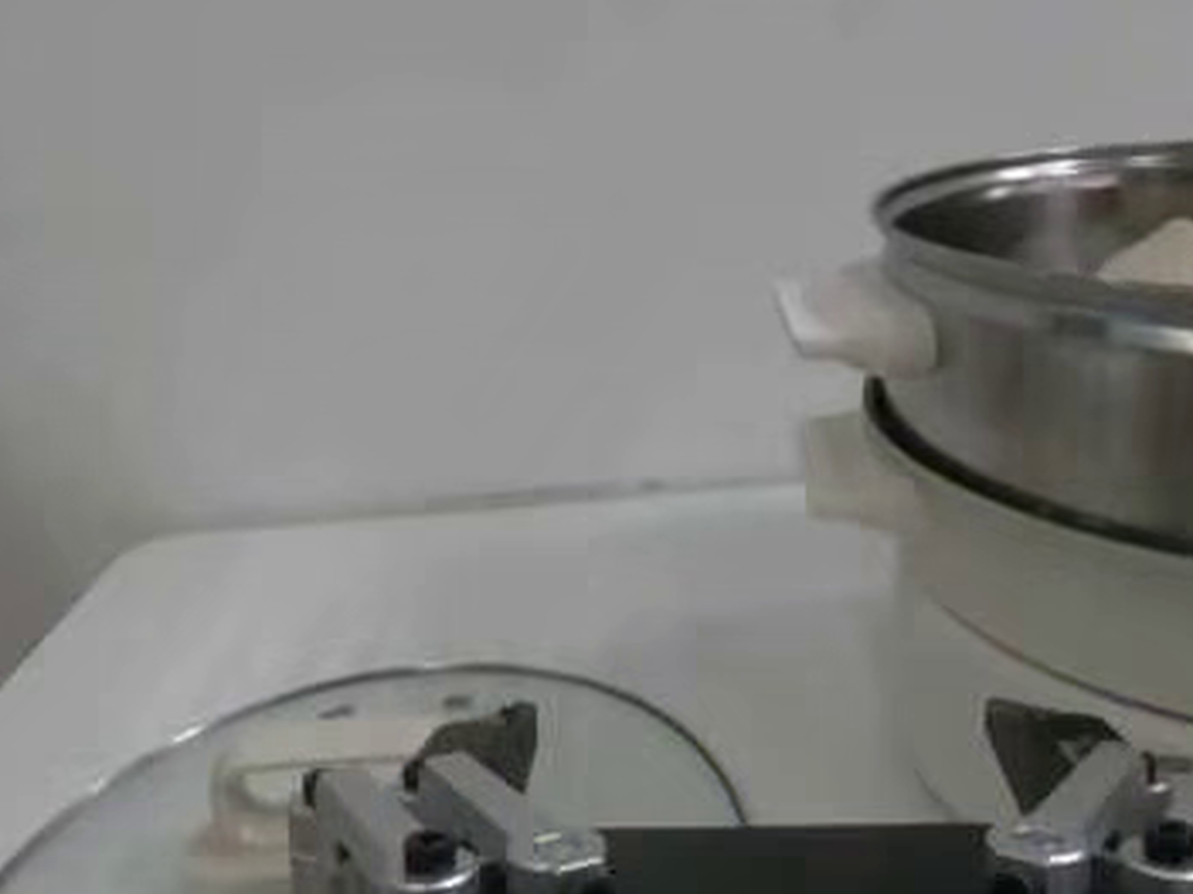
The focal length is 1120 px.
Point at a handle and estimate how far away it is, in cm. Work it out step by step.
Position in the image: (851, 321)
Edge pixels: (793, 343), (922, 310)
Size in pixels = sqrt((922 - 793)^2 + (343 - 310)^2) = 133 px
Actual size: about 4.2 cm
Depth = focal length * actual size / size in pixels = 1120 * 4.2 / 133 = 35.4 cm
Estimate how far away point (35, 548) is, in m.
0.70
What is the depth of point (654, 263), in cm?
66.9
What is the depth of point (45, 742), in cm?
49.9
